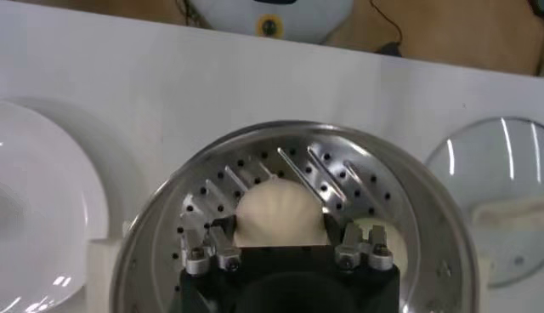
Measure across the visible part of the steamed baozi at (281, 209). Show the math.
True size ≈ 7.2 cm
Opposite edges: (235, 211), (320, 209)
Apparent size = √((320 − 235)² + (211 − 209)²) = 85 px
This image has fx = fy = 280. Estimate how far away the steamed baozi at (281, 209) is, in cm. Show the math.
Distance = focal length × true size / apparent size = 280 × 7.2 / 85 = 23.7 cm
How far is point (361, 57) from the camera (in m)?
0.410
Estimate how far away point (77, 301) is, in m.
0.434
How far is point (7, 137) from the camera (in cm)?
38.4
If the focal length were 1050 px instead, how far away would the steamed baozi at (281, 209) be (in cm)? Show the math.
Distance = focal length × true size / apparent size = 1050 × 7.2 / 85 = 88.9 cm
